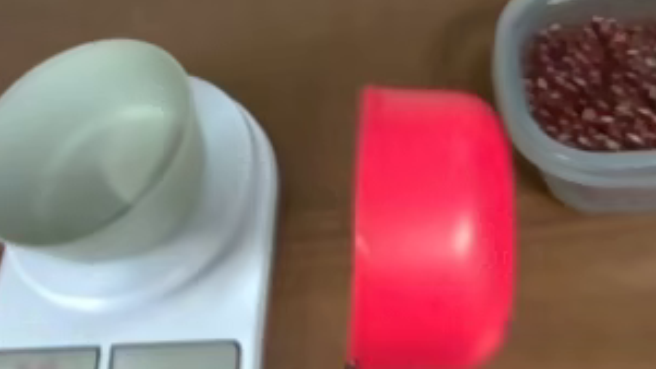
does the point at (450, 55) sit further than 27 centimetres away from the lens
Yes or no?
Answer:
Yes
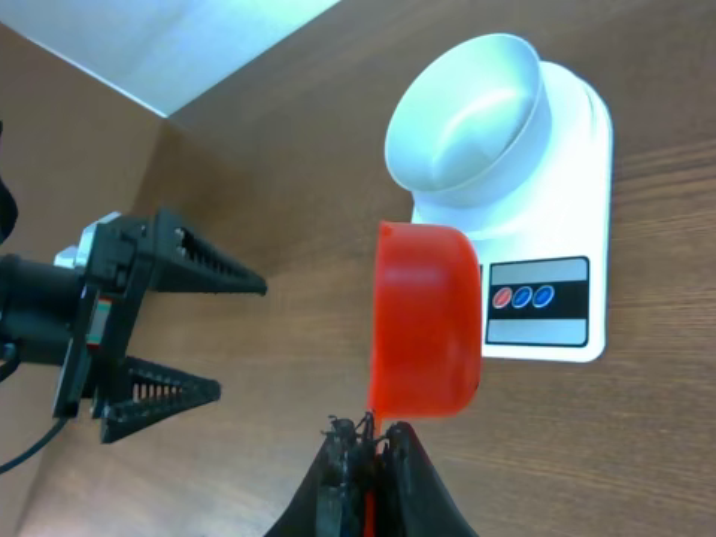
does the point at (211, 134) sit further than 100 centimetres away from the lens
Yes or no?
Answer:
No
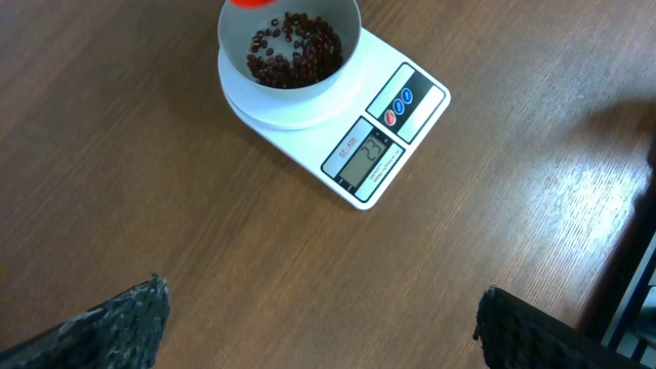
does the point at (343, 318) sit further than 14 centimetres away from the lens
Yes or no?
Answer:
Yes
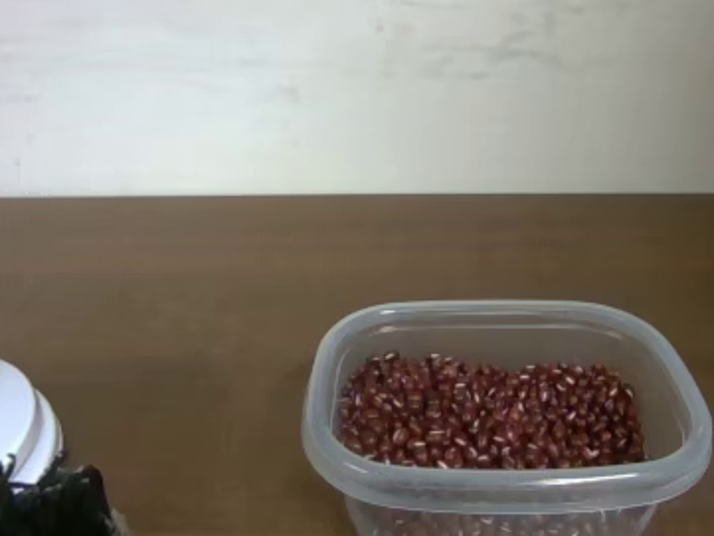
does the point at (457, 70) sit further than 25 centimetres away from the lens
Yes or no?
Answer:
Yes
